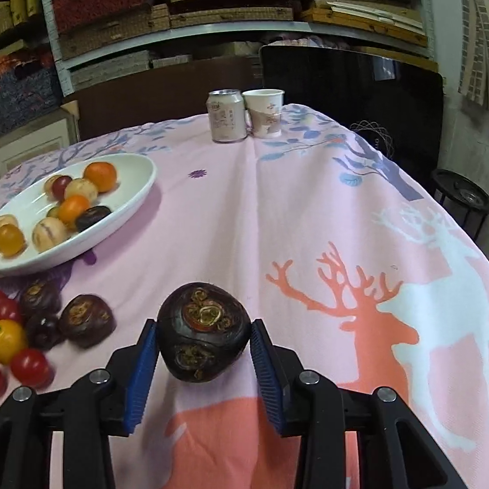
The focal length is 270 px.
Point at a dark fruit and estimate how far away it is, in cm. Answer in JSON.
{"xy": [202, 333], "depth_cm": 10.3}
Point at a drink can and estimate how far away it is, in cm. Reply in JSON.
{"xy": [226, 105], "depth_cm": 39.0}
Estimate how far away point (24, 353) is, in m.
0.15
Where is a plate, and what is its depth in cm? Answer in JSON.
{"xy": [137, 172], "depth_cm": 34.0}
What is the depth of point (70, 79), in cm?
97.6
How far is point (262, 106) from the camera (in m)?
0.39
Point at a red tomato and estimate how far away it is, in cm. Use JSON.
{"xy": [30, 367], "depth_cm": 14.0}
